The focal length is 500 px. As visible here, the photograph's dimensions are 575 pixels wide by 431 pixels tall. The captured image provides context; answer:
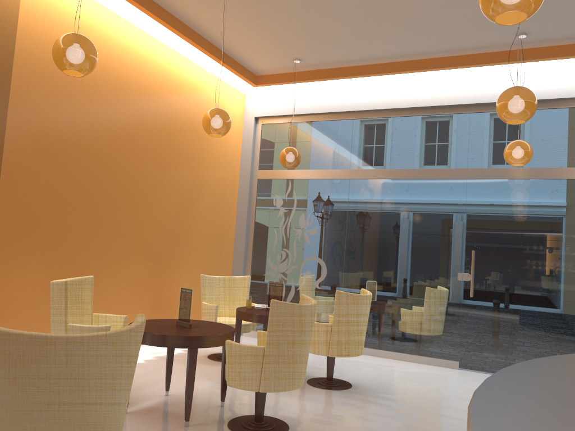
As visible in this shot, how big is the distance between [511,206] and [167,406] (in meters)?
4.77

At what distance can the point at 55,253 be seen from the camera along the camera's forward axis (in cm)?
494

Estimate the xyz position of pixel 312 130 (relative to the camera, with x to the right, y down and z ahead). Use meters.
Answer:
(0.39, -1.31, 7.68)

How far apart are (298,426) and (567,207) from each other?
14.3 ft

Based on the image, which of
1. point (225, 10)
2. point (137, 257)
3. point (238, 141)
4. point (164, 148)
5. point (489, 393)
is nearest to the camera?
point (489, 393)

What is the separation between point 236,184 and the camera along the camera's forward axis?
7998mm

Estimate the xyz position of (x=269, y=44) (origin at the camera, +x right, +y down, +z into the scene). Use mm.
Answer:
(-235, -2197, 6399)

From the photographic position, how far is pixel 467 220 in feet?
21.6

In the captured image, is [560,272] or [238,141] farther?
[238,141]

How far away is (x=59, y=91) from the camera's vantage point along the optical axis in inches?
194

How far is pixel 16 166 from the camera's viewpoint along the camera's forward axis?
14.9 ft

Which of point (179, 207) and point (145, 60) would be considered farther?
point (179, 207)

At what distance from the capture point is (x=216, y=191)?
7477 millimetres

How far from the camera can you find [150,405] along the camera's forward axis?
4178 mm

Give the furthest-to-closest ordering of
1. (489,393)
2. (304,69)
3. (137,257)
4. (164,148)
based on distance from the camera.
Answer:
(304,69) > (164,148) > (137,257) > (489,393)

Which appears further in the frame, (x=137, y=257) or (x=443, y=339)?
(x=443, y=339)

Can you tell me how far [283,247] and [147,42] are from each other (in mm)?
3482

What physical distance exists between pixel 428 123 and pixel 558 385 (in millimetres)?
6175

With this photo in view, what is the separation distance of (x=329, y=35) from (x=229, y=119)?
6.16 ft

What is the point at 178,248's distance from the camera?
22.0 feet

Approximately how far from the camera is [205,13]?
5660 millimetres

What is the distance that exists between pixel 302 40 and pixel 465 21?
1907 mm

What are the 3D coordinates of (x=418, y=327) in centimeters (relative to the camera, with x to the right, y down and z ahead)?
(177, 151, 672)
